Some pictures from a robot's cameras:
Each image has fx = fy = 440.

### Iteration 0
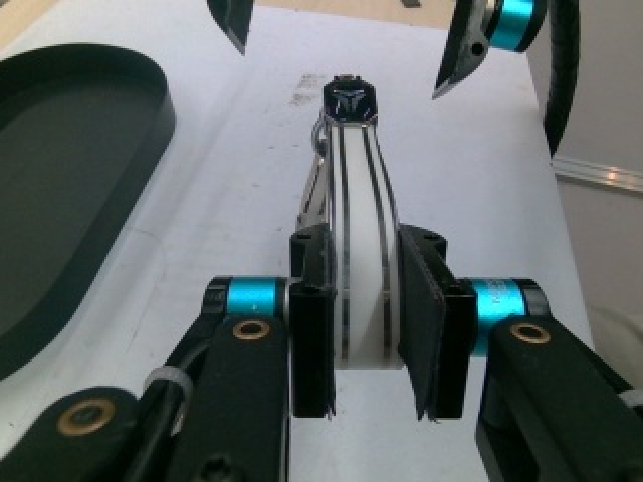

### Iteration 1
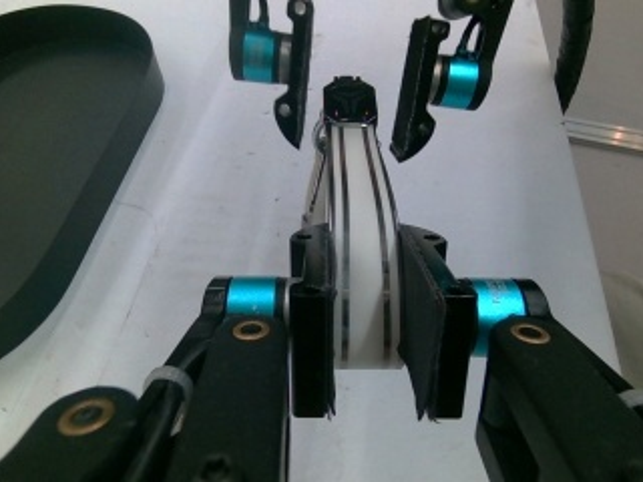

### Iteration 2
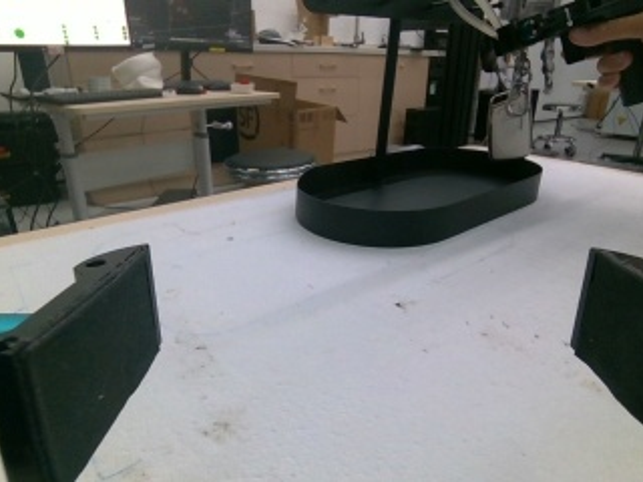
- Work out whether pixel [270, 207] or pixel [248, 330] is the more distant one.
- pixel [270, 207]
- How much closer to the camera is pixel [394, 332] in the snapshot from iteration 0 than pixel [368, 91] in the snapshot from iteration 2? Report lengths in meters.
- 3.001 m
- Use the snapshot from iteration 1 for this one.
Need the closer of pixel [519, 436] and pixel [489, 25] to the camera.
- pixel [519, 436]
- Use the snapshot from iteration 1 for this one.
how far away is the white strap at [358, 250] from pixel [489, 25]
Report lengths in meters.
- 0.087 m
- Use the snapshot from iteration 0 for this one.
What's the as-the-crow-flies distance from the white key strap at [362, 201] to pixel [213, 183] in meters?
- 0.244 m
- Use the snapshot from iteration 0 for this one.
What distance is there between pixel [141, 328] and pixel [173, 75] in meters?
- 0.251 m
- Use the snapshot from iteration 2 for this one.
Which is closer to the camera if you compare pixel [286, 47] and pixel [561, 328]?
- pixel [561, 328]
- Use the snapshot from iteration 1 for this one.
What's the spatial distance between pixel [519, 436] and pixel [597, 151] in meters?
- 1.308 m
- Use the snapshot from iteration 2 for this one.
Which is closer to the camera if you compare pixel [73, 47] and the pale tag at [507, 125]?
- the pale tag at [507, 125]
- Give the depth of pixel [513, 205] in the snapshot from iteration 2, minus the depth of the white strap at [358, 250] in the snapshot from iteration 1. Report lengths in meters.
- 0.328 m
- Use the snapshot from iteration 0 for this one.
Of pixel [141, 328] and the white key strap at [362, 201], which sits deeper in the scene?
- pixel [141, 328]
